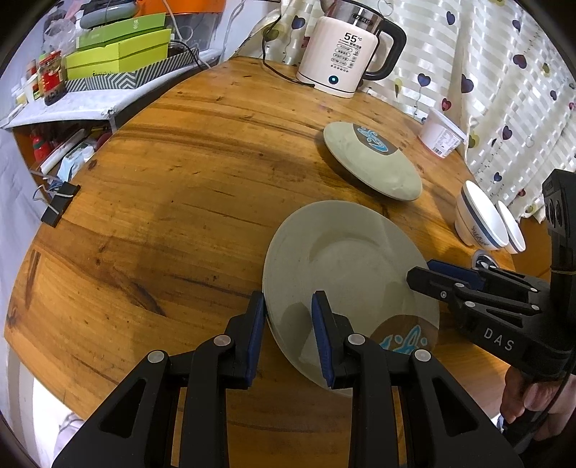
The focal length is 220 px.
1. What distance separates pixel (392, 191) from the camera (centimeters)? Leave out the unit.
23
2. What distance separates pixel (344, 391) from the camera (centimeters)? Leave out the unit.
10
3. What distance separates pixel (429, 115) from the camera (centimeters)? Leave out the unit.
37
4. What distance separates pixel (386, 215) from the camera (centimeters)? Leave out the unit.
23
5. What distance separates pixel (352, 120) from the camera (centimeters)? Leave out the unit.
34
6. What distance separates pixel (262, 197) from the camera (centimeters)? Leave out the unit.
19
